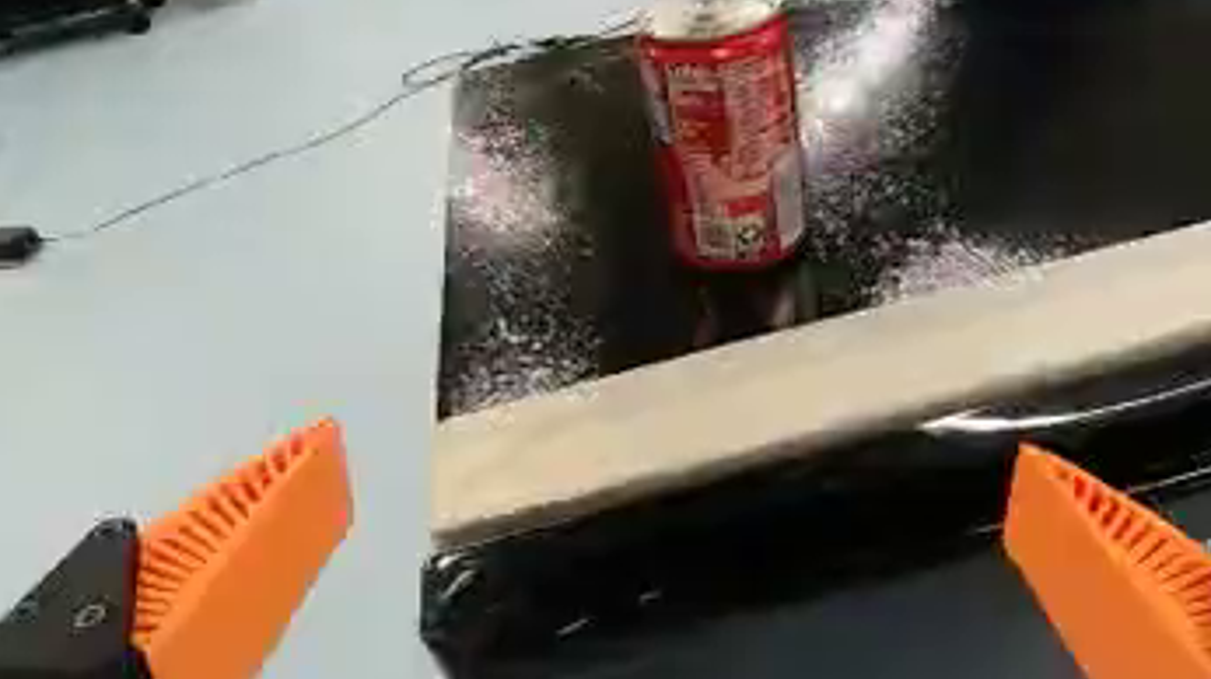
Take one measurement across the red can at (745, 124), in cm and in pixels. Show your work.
Real size ≈ 5.3 cm
Endpoints: (660, 138), (795, 116)
Apparent size = sqrt((795 - 660)^2 + (138 - 116)^2) = 137 px
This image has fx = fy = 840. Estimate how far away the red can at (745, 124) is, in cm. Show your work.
Depth = focal length * real size / apparent size = 840 * 5.3 / 137 = 32.5 cm
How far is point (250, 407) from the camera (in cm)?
155.8
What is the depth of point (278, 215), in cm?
215.6
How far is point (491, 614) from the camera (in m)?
0.252
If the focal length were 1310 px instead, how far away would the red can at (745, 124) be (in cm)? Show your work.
Depth = focal length * real size / apparent size = 1310 * 5.3 / 137 = 50.7 cm
